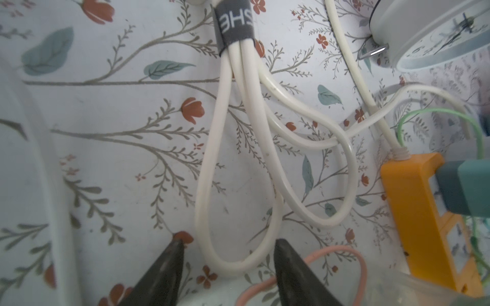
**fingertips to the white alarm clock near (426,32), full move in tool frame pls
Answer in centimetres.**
16.1 cm right / 10.6 cm up / 10.6 cm forward.

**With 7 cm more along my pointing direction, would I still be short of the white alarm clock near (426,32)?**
Yes.

